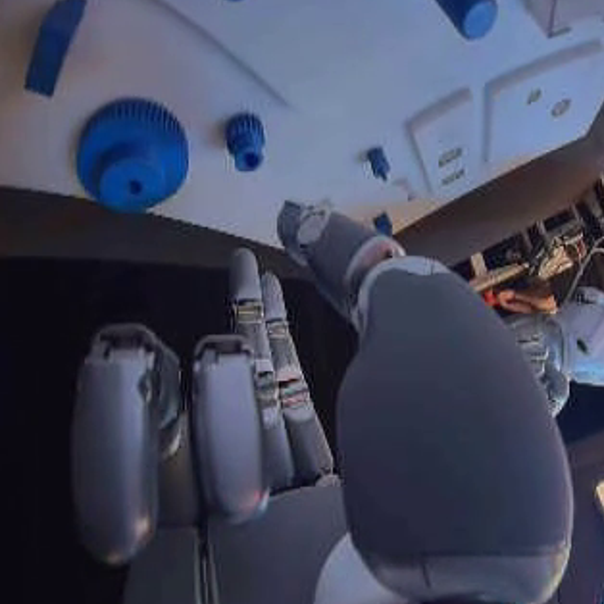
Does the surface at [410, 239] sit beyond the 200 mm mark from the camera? Yes
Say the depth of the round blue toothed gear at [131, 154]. 102 mm
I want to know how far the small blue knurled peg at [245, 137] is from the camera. 125 mm
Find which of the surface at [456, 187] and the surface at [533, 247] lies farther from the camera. The surface at [533, 247]
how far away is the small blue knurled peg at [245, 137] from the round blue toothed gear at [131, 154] 56 mm
